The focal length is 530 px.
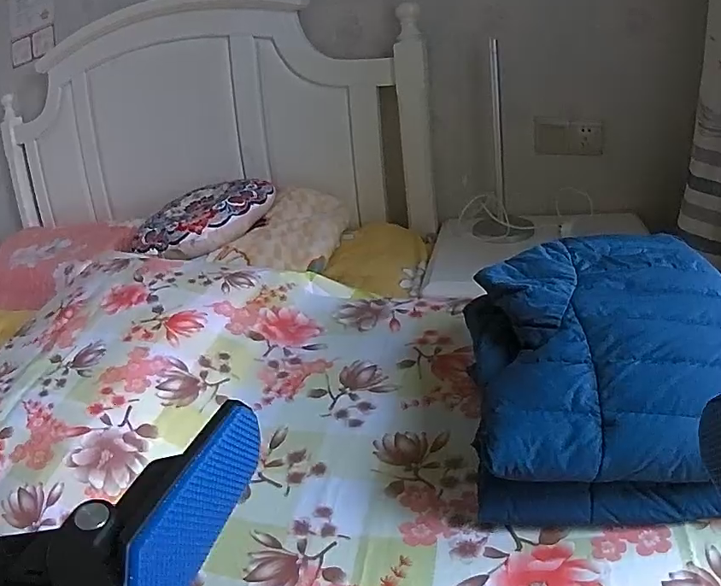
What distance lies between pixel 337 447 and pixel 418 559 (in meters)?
0.144

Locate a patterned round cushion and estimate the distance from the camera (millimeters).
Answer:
(213, 215), 1133 millimeters

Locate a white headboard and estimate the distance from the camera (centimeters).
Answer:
(204, 102), 135.1 centimeters

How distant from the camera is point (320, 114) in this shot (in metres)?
1.288

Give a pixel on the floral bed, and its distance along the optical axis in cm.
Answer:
(324,547), 36.3 cm

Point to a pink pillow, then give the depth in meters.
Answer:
(42, 260), 1.304 meters

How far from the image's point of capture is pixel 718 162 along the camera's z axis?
85.5cm

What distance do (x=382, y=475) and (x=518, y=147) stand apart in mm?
1028

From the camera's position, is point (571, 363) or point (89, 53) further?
point (89, 53)

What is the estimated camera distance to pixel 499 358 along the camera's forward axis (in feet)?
1.327

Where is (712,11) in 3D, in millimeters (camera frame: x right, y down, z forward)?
(693, -582, 786)

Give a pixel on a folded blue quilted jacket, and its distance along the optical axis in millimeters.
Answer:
(631, 376), 318 millimeters

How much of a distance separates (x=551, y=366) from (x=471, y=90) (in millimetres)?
1019

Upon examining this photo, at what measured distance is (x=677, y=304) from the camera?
37.7 cm

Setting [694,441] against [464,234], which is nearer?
[694,441]

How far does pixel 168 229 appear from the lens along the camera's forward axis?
114.2 cm

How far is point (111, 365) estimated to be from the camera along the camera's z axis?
528 mm

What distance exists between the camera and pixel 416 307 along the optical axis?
66.7 centimetres

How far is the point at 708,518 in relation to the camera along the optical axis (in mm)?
302

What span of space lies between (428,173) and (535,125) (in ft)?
0.959

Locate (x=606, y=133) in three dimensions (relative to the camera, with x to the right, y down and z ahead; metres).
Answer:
(0.596, -0.396, 1.159)

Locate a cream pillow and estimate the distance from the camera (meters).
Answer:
(298, 226), 1.203 meters
